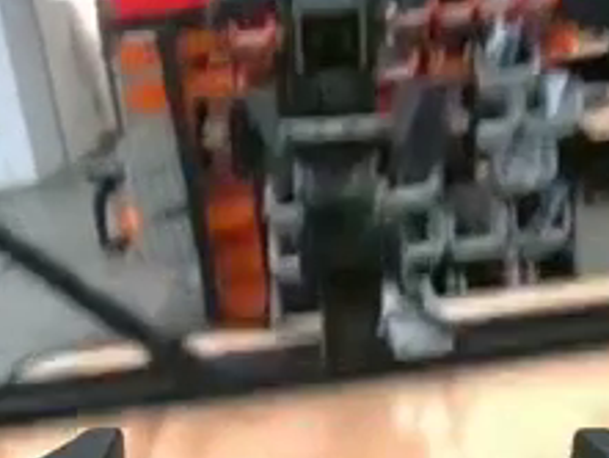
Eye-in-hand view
Operator: Compute the norm of the vector from the spot at column 332, row 406 to the spot at column 180, row 213. [centimetres]
Robot: 215.8 cm
Operator: Now find how far the spot at column 323, row 106 is from the spot at column 447, row 86. [centimetres]
Robot: 7.9 cm
Operator: Judging from the image, how far is the spot at column 376, row 315 from the spot at column 541, row 230 in centimetres?
Robot: 163.2 cm
